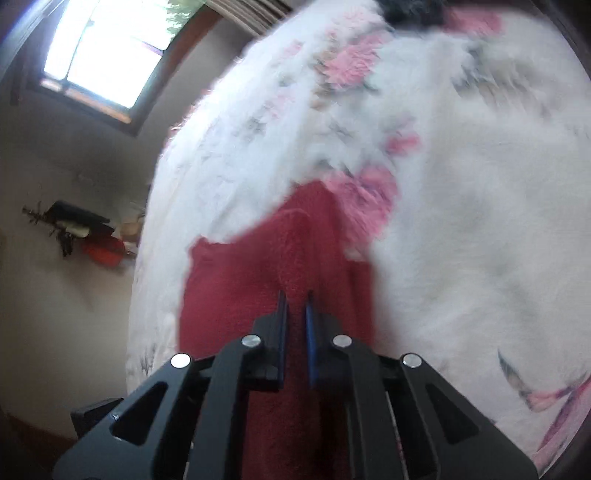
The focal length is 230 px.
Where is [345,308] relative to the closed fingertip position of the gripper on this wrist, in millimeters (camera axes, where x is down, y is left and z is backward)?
(4, -27, 0)

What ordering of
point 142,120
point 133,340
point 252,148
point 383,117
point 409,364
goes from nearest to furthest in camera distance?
1. point 409,364
2. point 383,117
3. point 252,148
4. point 133,340
5. point 142,120

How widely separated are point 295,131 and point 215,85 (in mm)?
923

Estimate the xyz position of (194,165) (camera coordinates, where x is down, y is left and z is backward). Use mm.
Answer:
(-239, 329, -623)

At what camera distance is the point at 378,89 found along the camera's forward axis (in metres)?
0.200

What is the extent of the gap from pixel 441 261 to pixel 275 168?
0.251m

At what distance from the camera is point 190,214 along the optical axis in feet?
1.652

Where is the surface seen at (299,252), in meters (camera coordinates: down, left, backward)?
(0.007, 0.000, -0.146)

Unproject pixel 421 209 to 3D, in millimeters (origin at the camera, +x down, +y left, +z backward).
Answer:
(-22, -87, -141)

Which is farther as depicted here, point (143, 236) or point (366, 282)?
point (143, 236)

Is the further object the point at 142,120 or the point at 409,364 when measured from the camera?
the point at 142,120

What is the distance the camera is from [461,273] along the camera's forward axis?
0.109 m

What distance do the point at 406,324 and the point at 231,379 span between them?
0.367 feet

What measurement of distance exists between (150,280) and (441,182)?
0.739 m

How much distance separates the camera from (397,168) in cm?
16.4

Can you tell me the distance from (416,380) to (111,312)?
2319 millimetres

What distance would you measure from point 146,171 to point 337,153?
2.248m

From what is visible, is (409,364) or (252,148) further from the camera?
(252,148)

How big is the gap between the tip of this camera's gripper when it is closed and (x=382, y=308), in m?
0.057

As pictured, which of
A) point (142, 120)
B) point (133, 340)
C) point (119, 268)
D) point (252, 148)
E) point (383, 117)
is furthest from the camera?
point (119, 268)

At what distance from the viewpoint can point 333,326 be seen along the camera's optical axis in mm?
94

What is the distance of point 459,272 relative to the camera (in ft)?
0.361

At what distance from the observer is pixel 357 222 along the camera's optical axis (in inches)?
6.92

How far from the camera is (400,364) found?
2.56 inches

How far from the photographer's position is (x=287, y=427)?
0.094 meters

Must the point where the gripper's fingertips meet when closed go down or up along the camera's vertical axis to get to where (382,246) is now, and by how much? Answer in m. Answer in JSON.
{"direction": "up", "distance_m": 0.032}

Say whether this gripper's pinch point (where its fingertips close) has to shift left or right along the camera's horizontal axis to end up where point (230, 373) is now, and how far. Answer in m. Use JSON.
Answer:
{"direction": "left", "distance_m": 0.023}
